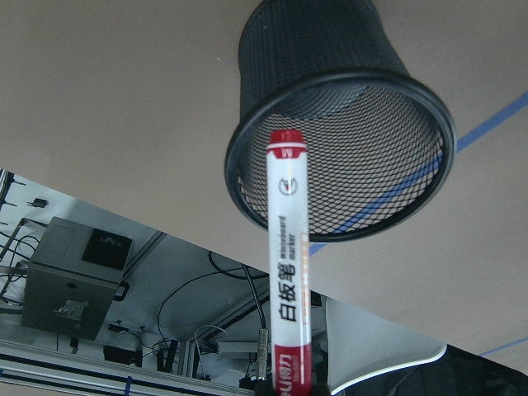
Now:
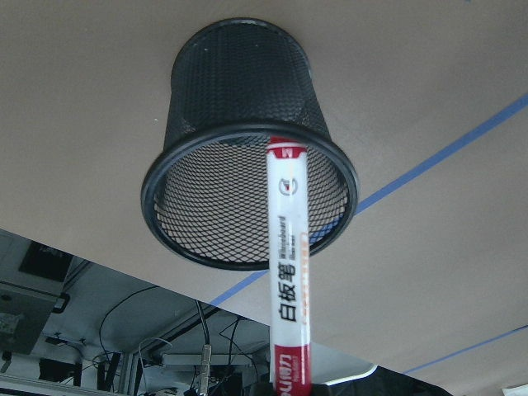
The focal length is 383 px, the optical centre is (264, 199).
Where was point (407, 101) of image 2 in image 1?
[502, 18]
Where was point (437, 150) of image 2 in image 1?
out of view
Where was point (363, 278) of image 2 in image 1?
[439, 244]
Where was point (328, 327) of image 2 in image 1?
[398, 301]
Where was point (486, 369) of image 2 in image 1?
out of view
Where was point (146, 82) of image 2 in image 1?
[205, 15]
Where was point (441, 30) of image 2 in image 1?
out of view
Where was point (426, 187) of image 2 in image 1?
[520, 129]
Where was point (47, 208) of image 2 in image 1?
[108, 170]
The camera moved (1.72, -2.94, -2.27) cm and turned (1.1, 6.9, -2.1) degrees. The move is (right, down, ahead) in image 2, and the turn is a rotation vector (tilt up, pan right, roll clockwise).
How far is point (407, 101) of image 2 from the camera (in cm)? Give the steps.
Match in image 1: (502, 18)
Lens distortion: small
Without the rotation = (502, 18) rotated by (-1.1, -6.9, 2.1) degrees = (446, 45)
Disparity in y = 45 - 101 = -56 px
Pixels from centre = 45 - 199 = -154 px
Depth = (focal length * move down - pixels from centre * move ahead) / disparity = (383 * (-2.94) - (-154) * (-2.27)) / (-56) = (-1126.02 - 349.58) / (-56) = -1475.6 / (-56) = 26.3 cm
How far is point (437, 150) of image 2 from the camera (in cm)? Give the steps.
Match in image 1: out of view, so can't triangulate
Depth by eye: about 29.3 cm
